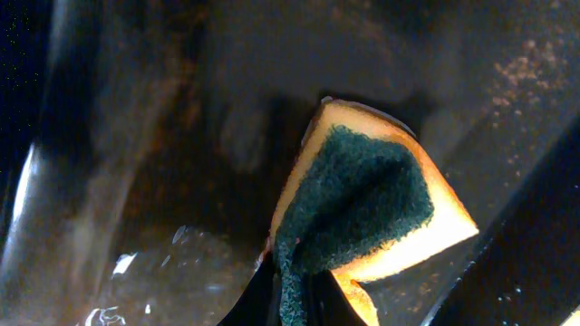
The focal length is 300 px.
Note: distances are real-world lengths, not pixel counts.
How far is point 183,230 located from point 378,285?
91 mm

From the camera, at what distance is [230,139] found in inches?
3.11

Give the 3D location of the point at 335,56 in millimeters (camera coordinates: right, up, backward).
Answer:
(11, 29, -78)

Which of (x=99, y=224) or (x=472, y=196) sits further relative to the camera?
(x=472, y=196)

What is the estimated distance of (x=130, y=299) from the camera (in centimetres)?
9.1

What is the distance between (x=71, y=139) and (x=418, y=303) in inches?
6.34

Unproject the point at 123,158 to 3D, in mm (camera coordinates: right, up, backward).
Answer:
(-42, 1, -72)

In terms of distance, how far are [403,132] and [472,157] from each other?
4.2cm

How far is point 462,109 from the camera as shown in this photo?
3.99 inches

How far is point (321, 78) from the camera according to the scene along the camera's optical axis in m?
0.080

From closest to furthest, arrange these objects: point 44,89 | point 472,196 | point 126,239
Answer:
point 44,89 → point 126,239 → point 472,196

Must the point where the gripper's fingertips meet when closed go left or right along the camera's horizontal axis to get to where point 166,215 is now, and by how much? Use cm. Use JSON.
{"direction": "left", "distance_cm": 3.5}

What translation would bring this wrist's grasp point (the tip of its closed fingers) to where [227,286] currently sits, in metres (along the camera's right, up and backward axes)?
(-0.022, -0.009, -0.007)

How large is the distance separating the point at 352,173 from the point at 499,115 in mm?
69

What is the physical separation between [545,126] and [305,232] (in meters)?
0.112

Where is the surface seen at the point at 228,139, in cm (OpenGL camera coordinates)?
(-1.7, 0.7, -7.9)

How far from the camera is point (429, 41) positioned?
0.280 ft

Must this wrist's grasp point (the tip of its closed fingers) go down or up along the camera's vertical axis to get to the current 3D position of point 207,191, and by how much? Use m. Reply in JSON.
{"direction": "up", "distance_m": 0.026}

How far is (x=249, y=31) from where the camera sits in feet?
0.225

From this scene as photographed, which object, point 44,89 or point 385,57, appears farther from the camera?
point 385,57

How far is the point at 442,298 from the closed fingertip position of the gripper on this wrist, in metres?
0.103

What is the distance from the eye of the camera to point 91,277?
0.083 meters

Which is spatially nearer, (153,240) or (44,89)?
(44,89)

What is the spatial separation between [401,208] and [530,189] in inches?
3.60

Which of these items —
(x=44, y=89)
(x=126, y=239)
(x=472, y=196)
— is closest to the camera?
(x=44, y=89)

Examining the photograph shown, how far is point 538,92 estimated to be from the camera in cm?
11.0

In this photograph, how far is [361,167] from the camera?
0.082 meters
